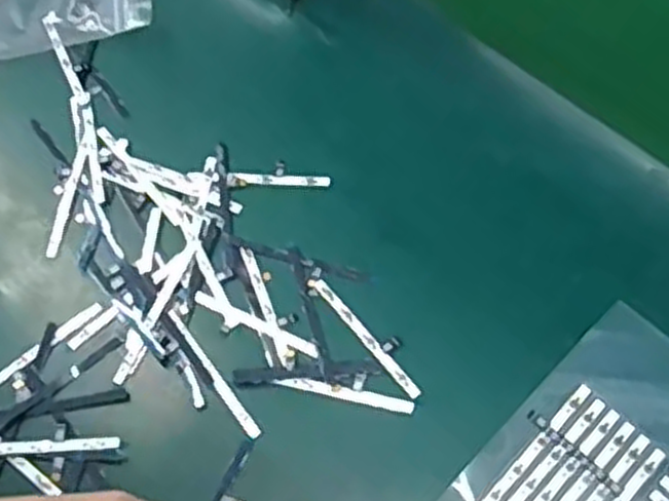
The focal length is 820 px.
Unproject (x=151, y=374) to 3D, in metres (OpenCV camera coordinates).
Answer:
(-0.068, 0.046, 0.310)

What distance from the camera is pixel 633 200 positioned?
32.6 centimetres

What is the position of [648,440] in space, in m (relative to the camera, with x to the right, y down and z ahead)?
(0.111, 0.067, 0.285)

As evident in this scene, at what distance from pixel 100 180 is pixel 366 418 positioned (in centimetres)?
15.1

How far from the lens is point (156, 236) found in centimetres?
33.2

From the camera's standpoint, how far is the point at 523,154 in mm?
340

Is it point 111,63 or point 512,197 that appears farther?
point 111,63

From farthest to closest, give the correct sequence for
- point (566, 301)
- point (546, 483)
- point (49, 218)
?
point (49, 218)
point (566, 301)
point (546, 483)

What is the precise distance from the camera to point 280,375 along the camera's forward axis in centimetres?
30.5

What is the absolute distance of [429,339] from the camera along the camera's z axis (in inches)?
12.12

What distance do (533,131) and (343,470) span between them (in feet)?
0.528

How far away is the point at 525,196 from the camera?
33.2 centimetres

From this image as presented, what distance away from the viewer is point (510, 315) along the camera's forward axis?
12.21 inches

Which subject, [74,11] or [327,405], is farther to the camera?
[74,11]

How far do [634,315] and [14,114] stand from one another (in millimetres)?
275

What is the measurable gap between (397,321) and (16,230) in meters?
0.160

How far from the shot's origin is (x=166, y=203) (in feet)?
1.111

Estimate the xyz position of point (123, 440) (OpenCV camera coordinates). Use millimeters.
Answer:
(-75, 68, 298)

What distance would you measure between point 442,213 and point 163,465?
0.144 meters

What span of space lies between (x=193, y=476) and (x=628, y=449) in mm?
153

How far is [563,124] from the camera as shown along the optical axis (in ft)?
1.130

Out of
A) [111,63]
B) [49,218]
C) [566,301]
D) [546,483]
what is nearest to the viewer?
[546,483]

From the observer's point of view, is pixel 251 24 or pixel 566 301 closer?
pixel 566 301
